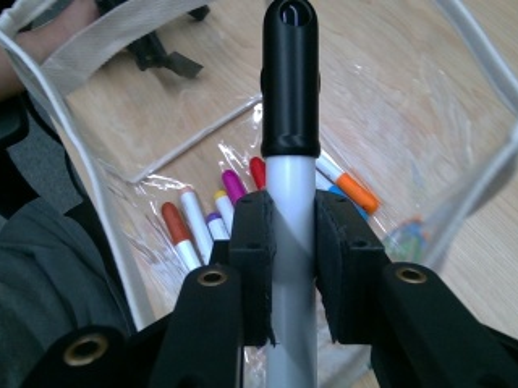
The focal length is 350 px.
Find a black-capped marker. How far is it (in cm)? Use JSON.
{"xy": [290, 97], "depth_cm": 10.0}
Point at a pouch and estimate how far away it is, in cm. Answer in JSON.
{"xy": [81, 44], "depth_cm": 23.7}
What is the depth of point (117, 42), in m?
0.260
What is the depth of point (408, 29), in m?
0.428
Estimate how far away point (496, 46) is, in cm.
40.8
